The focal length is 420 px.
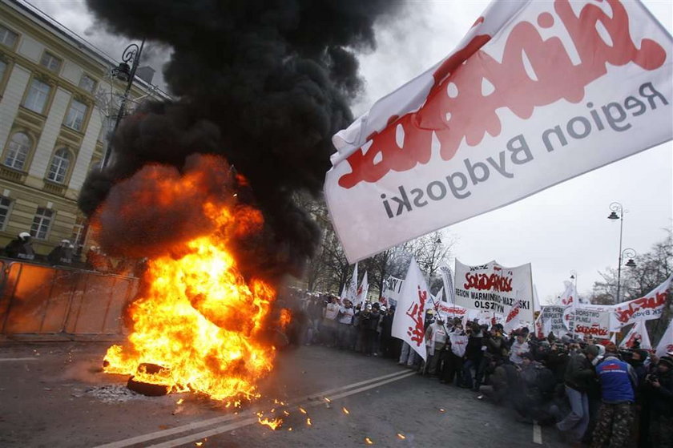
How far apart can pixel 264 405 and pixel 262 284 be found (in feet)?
9.61

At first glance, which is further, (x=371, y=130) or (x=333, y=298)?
(x=333, y=298)

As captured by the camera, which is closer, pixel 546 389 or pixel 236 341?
pixel 236 341

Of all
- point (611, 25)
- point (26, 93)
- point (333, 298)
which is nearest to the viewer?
point (611, 25)

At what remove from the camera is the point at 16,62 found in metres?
24.7

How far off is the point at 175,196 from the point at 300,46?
15.6 ft

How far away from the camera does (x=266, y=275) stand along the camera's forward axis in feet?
29.4

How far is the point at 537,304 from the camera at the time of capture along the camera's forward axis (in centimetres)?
2139

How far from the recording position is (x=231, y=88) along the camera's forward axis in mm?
8500

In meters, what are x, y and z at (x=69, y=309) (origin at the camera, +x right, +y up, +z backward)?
(-6.26, -2.01, -9.76)

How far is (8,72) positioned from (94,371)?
25837 millimetres

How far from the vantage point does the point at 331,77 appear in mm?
10180

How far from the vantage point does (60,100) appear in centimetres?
2727

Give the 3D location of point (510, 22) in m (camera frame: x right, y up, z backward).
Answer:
(1.26, 1.46, -3.02)

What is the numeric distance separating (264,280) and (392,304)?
11.7m

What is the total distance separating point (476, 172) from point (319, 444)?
13.4 feet

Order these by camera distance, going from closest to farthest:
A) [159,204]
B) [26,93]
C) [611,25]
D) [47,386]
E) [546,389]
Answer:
[611,25] < [47,386] < [159,204] < [546,389] < [26,93]

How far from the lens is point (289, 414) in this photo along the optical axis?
20.2 feet

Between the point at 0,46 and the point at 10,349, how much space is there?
79.5ft

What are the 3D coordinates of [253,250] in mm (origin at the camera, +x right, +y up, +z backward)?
(-1618, -516, -8125)

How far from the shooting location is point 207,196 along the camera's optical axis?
7.51 metres

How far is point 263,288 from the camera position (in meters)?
8.87

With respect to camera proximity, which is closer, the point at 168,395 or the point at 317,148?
the point at 168,395
